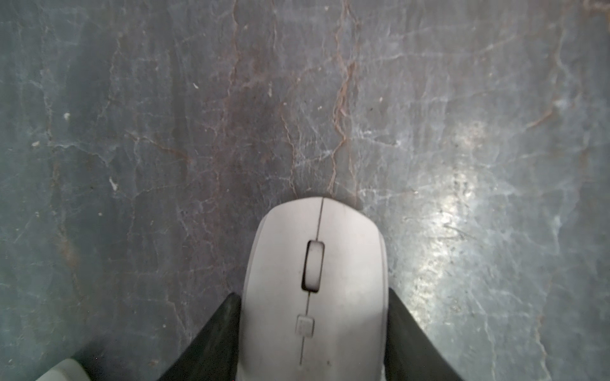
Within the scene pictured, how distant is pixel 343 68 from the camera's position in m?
0.092

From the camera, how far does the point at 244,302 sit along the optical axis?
79mm

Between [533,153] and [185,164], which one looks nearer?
[533,153]

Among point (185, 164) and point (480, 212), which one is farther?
point (185, 164)

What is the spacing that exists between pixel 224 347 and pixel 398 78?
11.5 centimetres

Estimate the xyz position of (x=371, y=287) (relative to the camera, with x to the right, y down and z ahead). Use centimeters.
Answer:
(2.3, 3.5, 7.7)

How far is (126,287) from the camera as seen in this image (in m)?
0.122

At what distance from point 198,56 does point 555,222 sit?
16.7 cm

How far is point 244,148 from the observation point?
0.103 meters

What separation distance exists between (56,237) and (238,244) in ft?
0.395

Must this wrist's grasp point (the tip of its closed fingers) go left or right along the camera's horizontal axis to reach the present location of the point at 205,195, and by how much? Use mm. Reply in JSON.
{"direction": "left", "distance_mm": 53}

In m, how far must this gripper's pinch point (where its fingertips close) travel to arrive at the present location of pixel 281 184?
0.052

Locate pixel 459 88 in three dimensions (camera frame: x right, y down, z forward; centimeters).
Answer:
(6.0, -3.6, 8.5)

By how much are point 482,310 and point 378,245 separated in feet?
0.177

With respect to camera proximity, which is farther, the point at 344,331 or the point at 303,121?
the point at 303,121

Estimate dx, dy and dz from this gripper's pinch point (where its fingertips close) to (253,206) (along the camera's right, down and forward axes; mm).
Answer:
(-27, -40, 9)

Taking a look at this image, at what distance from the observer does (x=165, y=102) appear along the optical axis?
0.109 metres

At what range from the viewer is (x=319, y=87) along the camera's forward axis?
3.73 inches

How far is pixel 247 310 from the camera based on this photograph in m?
0.078

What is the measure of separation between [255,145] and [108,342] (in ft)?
0.473

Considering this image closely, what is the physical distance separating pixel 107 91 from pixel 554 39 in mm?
203

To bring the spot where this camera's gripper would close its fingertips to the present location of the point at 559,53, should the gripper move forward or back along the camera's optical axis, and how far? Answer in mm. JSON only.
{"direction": "back", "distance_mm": 17}

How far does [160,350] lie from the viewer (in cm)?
12.1

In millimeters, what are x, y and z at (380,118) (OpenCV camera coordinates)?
(31, -26, 91)

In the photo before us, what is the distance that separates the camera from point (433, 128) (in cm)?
8.8
